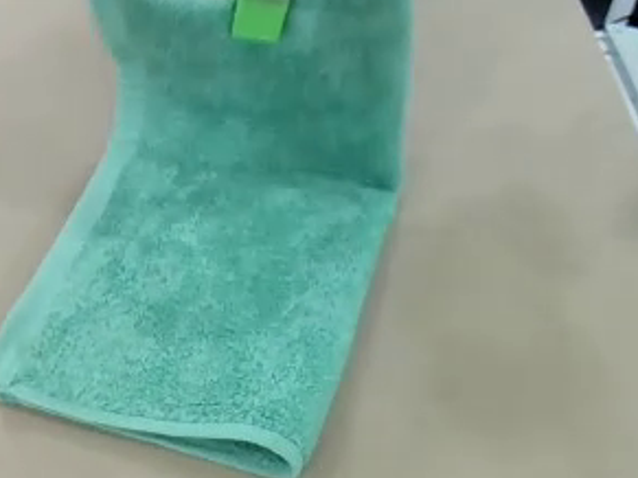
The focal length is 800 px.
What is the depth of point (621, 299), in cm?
43.3
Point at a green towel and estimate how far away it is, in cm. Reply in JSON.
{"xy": [209, 264], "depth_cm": 42.0}
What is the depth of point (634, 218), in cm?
47.4
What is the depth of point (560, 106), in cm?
53.5
